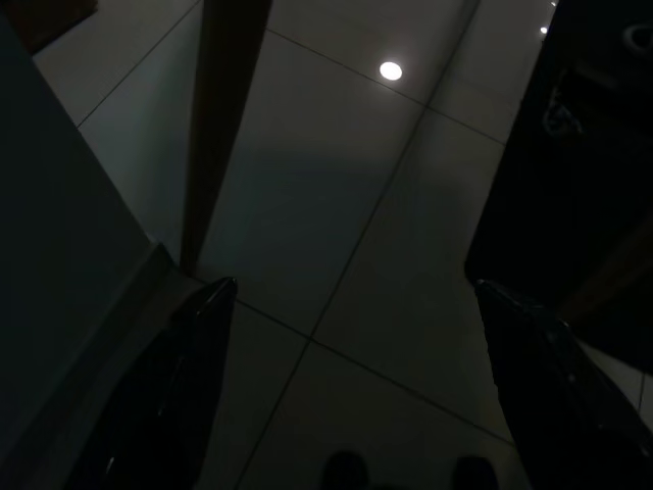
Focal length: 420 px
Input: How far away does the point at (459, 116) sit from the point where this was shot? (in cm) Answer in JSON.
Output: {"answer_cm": 92.4}
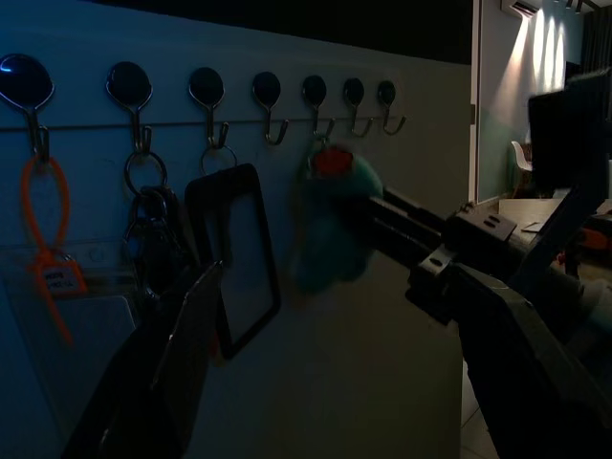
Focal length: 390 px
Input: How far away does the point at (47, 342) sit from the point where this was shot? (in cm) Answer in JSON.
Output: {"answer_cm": 14.2}
